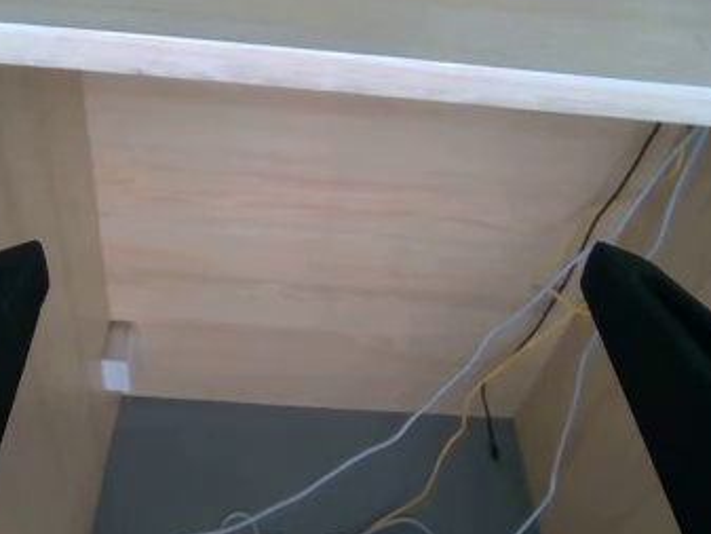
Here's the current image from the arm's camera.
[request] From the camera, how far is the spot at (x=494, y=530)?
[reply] ~120.4 centimetres
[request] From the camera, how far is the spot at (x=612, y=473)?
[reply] ~102.5 centimetres
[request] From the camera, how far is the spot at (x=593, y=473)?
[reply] ~106.6 centimetres
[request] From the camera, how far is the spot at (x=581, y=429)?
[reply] ~110.5 centimetres
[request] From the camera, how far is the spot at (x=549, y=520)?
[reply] ~117.8 centimetres
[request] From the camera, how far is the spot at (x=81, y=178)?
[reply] ~85.4 centimetres
